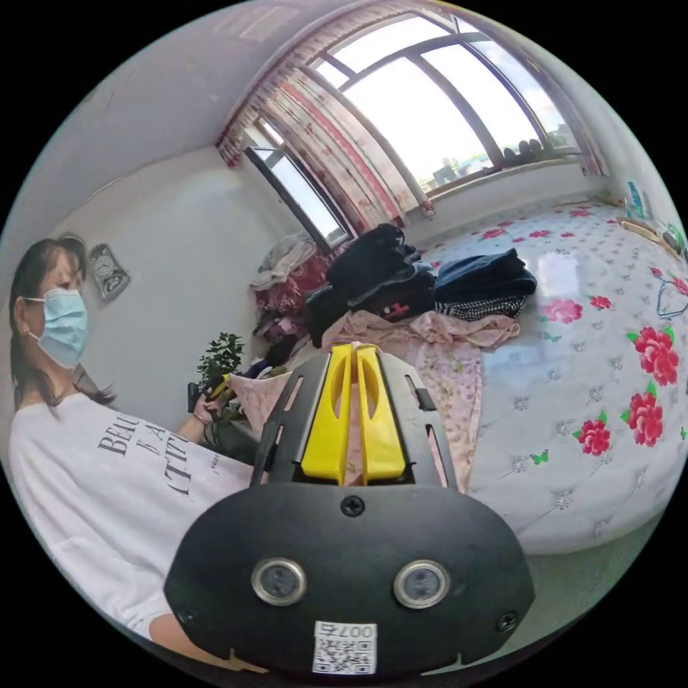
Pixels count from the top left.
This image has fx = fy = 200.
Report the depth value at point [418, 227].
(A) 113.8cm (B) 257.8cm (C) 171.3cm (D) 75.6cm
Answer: C
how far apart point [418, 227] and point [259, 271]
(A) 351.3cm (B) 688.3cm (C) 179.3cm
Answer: C
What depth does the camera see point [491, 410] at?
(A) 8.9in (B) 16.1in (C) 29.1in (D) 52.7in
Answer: B
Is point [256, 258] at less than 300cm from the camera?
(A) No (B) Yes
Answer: B
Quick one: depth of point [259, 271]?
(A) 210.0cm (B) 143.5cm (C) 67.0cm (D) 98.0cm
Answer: A
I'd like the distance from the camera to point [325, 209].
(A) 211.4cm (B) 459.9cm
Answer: A
